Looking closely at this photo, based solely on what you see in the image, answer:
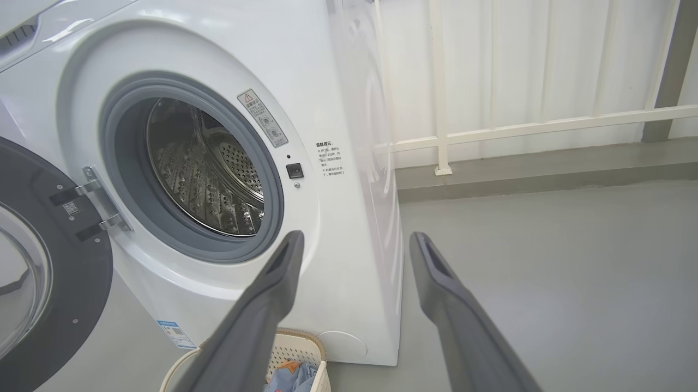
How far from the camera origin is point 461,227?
0.901m

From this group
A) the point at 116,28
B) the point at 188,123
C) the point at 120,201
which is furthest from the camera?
the point at 188,123

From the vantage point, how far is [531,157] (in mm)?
1099

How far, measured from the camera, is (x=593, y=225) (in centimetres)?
77.4

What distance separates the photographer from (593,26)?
818mm

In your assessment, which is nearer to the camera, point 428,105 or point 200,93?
point 200,93

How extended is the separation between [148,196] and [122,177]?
0.188ft

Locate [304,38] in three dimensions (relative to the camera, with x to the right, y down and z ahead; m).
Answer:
(-0.044, -0.167, 0.278)

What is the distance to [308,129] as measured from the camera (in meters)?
0.325

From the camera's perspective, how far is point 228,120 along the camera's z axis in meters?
0.355

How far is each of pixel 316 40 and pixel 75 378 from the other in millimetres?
1020

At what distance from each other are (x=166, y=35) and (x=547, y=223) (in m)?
1.036

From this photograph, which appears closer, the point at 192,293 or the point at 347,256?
the point at 347,256

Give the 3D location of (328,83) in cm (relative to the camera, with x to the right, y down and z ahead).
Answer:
(-1.9, -12.7, 29.4)

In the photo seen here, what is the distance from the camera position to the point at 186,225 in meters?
0.536

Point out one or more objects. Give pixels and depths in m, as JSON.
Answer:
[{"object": "white railing", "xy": [517, 128], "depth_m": 0.994}]

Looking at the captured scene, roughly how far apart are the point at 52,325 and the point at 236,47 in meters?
0.544

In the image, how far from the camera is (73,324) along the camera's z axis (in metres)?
0.446
